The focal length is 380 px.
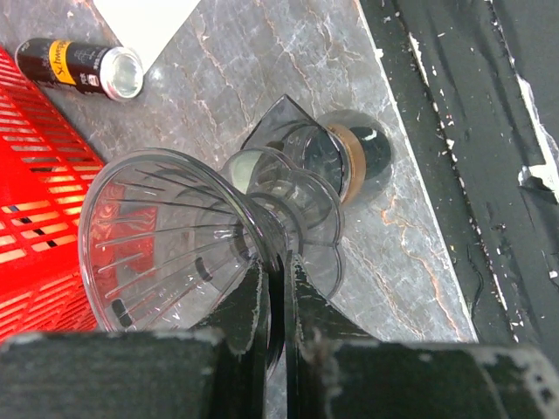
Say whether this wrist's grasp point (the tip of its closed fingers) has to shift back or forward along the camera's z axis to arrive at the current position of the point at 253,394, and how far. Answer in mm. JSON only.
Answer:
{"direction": "back", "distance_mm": 96}

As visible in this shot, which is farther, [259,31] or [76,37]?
[76,37]

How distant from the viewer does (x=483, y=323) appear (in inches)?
12.58

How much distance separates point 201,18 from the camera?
1.262ft

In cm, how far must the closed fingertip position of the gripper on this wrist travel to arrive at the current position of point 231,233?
5.4

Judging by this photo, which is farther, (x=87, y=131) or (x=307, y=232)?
(x=87, y=131)

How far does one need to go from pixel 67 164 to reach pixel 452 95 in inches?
15.39

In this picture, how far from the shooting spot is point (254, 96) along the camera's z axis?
37.4cm

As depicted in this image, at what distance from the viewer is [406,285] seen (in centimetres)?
34.2

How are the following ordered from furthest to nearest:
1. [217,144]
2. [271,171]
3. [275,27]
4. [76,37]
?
1. [76,37]
2. [217,144]
3. [275,27]
4. [271,171]

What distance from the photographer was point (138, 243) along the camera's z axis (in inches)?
7.17

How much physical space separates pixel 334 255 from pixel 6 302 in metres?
0.242

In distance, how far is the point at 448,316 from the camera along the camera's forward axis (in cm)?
33.0

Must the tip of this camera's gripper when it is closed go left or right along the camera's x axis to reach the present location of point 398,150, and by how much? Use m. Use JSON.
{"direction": "right", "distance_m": 0.103}

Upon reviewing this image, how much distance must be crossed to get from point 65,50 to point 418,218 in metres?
0.402

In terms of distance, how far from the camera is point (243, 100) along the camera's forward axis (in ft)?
1.248

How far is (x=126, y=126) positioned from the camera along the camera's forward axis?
455 millimetres

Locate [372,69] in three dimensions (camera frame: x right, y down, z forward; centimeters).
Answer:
(8.0, -12.0, 32.1)

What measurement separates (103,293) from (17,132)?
1.074 ft

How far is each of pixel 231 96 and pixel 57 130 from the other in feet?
0.754

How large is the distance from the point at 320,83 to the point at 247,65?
0.079m

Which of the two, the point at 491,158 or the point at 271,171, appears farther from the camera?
the point at 491,158

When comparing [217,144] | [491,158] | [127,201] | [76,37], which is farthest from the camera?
[76,37]

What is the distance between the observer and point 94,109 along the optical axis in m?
0.474

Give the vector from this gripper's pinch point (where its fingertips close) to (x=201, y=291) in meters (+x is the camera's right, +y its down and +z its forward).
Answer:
(-0.039, 0.022, 0.039)

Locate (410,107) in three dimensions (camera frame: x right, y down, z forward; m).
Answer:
(0.110, -0.086, 0.315)

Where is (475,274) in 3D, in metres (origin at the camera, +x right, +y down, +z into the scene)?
(0.166, 0.055, 0.315)
